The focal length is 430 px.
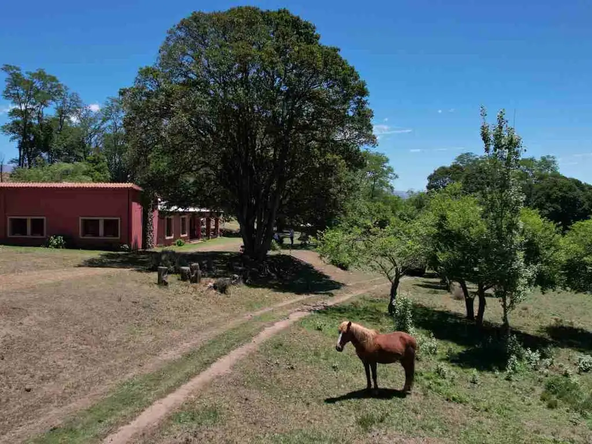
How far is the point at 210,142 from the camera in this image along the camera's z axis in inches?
1065

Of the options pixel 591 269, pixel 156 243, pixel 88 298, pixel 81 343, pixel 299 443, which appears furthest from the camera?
pixel 156 243

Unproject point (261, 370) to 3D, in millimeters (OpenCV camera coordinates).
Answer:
(-881, 3749, 10836)

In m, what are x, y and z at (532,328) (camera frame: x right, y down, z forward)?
(11.24, 5.05, 20.47)

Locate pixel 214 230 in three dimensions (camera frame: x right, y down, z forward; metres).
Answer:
(-10.17, 1.05, 53.84)

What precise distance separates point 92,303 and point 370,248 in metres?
12.1

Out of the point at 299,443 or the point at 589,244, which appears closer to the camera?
the point at 299,443

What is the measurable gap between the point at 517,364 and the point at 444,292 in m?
15.9

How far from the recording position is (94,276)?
18.9 m

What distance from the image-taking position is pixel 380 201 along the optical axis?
65.8 m

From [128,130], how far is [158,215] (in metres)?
10.8

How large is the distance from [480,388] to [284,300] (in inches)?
424

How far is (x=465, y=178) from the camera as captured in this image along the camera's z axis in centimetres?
7569

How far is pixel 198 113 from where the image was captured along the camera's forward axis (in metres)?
24.6

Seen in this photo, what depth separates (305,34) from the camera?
2659cm

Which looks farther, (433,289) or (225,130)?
(433,289)

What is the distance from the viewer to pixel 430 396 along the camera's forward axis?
1021cm

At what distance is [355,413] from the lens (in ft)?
28.3

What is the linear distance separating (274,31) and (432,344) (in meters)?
20.5

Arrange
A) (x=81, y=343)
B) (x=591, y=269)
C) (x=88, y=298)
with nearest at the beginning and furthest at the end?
(x=81, y=343) < (x=88, y=298) < (x=591, y=269)

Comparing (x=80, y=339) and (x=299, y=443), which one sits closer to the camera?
(x=299, y=443)

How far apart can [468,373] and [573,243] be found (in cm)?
1065

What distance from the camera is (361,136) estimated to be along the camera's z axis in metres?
27.7
